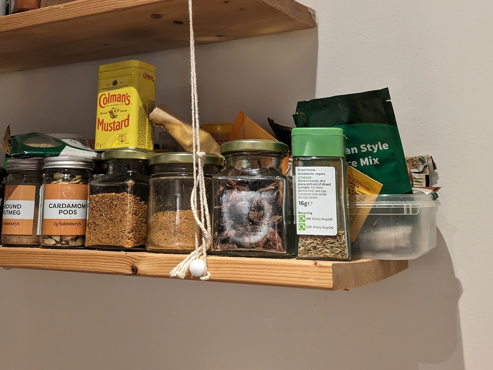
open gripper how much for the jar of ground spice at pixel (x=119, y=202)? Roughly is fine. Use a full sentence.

Measured across, the jar of ground spice at pixel (x=119, y=202) comes to 53 millimeters.

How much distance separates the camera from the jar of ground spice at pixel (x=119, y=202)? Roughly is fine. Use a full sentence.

The jar of ground spice at pixel (x=119, y=202) appears at a camera distance of 727 millimeters.

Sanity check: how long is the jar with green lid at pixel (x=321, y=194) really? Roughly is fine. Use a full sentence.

Taking its longest dimension, the jar with green lid at pixel (x=321, y=194) measures about 104 millimeters.

